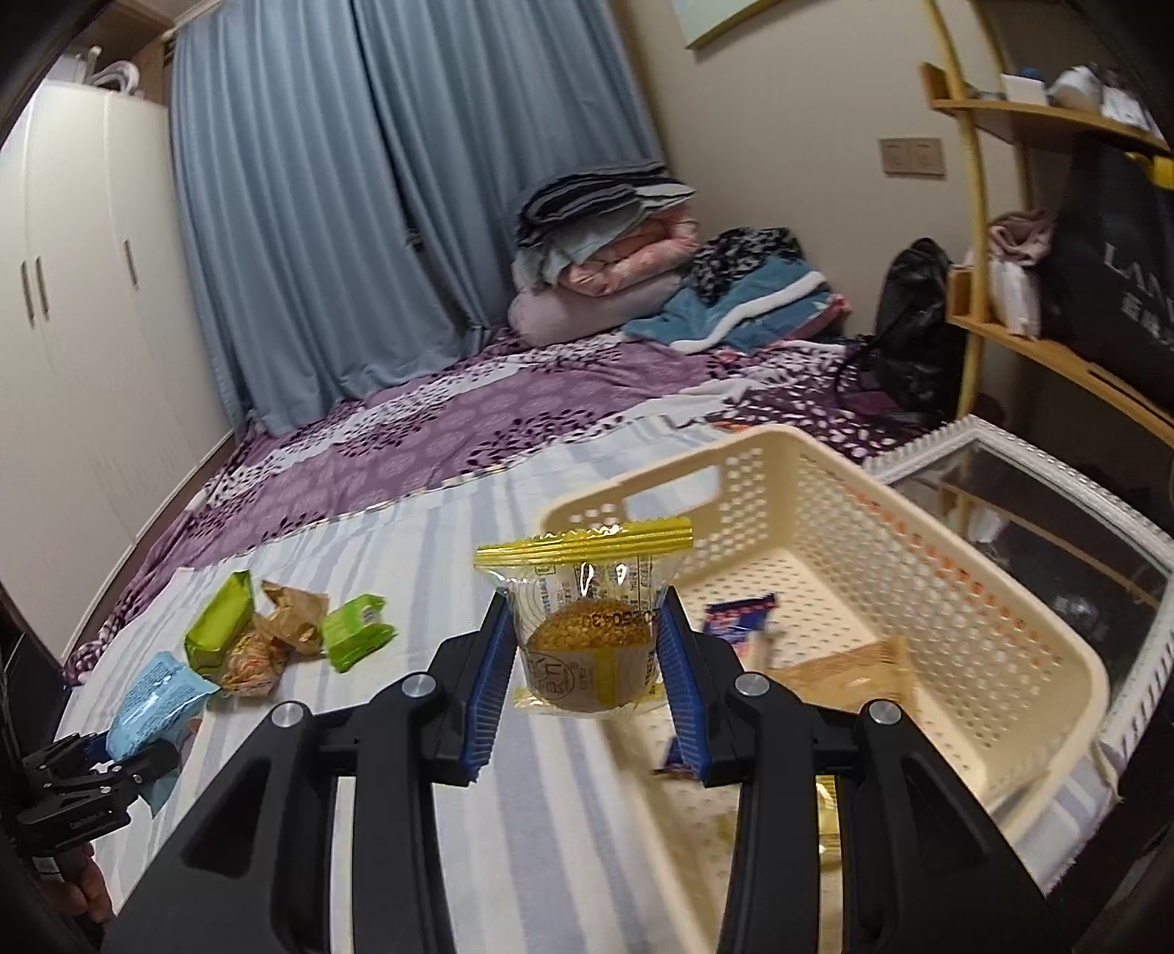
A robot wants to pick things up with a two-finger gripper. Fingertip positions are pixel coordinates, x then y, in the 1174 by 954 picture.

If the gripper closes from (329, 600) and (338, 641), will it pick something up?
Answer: No

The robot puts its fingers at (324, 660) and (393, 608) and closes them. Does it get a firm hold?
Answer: Yes

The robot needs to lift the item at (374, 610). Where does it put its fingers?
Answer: [[326, 656], [390, 611]]

